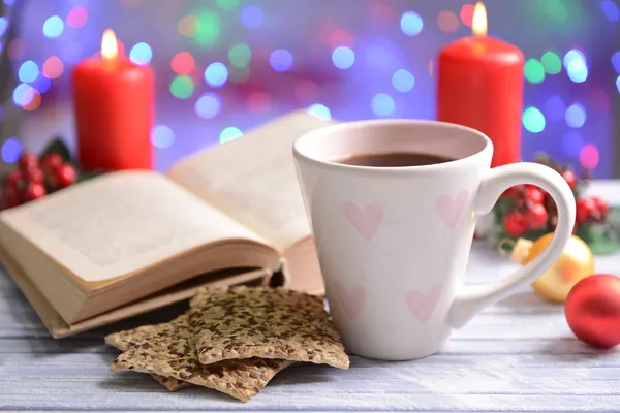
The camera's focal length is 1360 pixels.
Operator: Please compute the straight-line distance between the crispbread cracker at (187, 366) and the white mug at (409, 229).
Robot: 125 millimeters
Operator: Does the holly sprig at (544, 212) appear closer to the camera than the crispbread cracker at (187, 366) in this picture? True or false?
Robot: false
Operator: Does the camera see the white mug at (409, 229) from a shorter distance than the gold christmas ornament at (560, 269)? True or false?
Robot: true
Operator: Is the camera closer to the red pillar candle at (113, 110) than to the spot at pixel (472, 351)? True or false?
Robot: false
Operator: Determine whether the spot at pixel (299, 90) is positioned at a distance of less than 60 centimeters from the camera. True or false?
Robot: false
